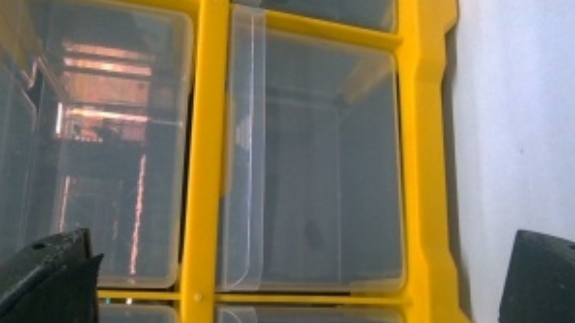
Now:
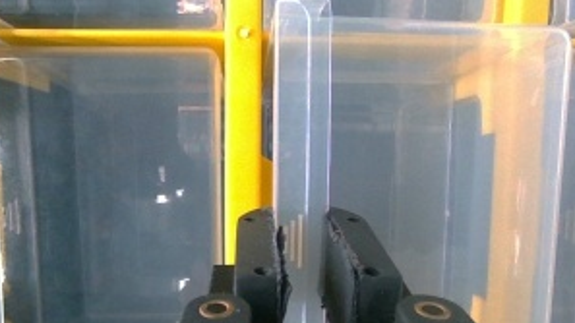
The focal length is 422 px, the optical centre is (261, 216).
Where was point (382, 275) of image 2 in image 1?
on the gripper
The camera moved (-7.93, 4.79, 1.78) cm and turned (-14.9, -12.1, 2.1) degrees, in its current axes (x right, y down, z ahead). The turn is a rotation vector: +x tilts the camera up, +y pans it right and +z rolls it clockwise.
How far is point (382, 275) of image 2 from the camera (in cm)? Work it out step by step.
Match in image 1: it moves with the camera, so can't triangulate
Depth by eye ~ 7.6 cm
